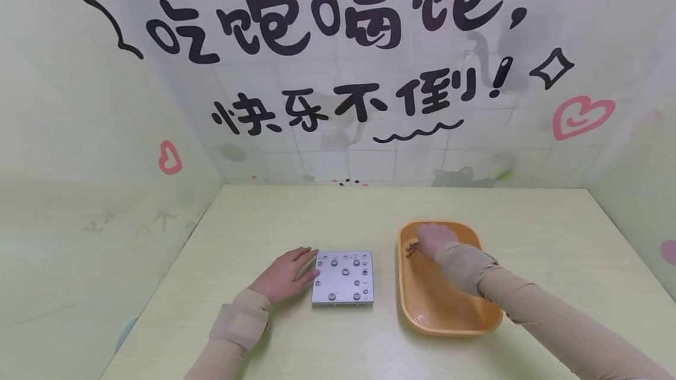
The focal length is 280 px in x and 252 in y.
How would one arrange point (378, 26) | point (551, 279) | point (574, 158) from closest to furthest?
point (378, 26) < point (551, 279) < point (574, 158)

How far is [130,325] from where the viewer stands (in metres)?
0.565

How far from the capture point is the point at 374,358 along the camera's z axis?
478 mm

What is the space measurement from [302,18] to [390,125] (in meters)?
0.282

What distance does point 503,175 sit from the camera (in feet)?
2.308

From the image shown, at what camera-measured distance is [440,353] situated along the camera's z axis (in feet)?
1.533

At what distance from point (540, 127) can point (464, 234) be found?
309 millimetres

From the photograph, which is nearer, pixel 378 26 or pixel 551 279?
pixel 378 26

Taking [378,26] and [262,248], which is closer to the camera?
[378,26]

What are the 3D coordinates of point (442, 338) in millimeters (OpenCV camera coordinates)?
(181, 284, 483)

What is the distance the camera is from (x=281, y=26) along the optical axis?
48.5 centimetres

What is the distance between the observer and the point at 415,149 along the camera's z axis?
26.66 inches

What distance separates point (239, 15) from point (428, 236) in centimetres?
52.2

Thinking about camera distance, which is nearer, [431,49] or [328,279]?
[431,49]

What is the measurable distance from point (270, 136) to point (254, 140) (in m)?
0.043

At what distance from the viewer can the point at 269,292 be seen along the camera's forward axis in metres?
0.495

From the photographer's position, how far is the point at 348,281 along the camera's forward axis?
541mm

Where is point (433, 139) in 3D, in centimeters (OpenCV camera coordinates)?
(22.4, -13.0, 64.8)

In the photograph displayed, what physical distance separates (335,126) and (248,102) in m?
0.194

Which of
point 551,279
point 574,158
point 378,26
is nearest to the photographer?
point 378,26

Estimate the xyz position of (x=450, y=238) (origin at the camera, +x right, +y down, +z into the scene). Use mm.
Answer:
(196, 94, 484)

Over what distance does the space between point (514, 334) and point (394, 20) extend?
0.609m

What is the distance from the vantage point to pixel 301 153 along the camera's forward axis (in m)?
0.726
